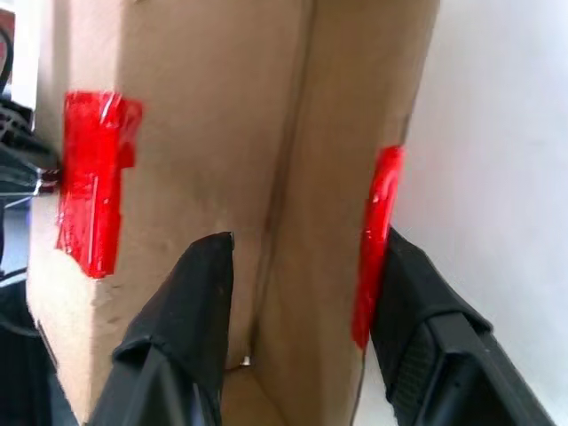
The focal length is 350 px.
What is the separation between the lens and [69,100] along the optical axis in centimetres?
9.6

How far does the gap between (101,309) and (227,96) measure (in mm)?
66

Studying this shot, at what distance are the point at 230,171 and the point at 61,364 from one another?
0.09m

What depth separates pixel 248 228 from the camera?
0.12 m

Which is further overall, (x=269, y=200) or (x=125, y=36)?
(x=269, y=200)

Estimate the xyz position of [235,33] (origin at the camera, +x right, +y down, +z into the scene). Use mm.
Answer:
(-11, -48, 95)

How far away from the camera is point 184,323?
0.06m

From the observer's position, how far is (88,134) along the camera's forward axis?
0.280ft

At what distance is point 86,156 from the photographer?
8.6 centimetres

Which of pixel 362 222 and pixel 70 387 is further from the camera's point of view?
pixel 70 387

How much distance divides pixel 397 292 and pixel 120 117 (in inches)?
2.79

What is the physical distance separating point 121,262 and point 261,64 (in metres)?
0.07

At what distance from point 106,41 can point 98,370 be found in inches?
3.31

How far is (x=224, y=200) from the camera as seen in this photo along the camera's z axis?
0.10 metres

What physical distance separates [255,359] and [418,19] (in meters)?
0.12

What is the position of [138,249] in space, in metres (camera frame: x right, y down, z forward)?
(-0.036, 0.010, 0.090)

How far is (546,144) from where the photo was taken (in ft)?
0.31

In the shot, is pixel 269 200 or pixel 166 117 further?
pixel 269 200

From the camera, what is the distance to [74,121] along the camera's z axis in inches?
3.63

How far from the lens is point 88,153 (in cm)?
8.5

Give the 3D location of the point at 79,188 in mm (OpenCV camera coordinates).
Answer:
(-51, -5, 90)
